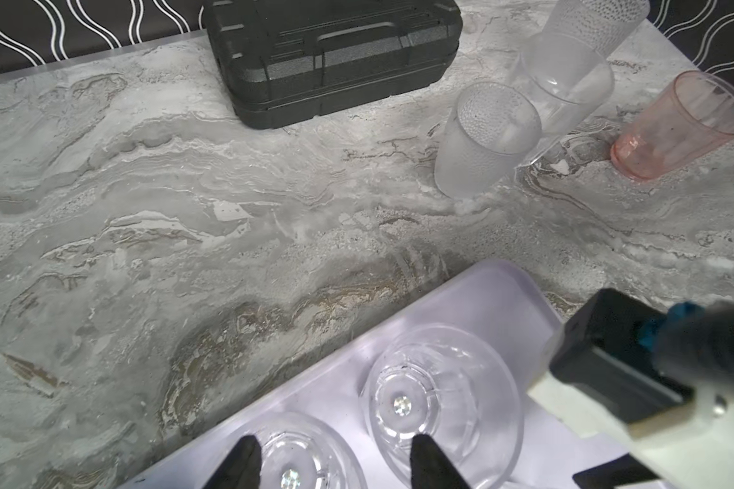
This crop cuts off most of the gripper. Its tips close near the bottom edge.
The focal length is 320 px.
Q: For alignment with the lilac tray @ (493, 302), would you move the gripper left or right?
A: Right.
Q: Give me the side offset to the black case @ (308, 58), measured from the fingertips. Use m.
A: 0.026 meters to the left.
Q: Tell me the up/down offset of the black case relative to the end effector's line of sight in the wrist image. Use m.
A: 0.116 meters up.
Q: What distance is the black case from the camera at (m)?
A: 0.285 meters.
Q: What forward distance along the approach axis separates the fingertips from the lilac tray (m)?
A: 0.180 meters.
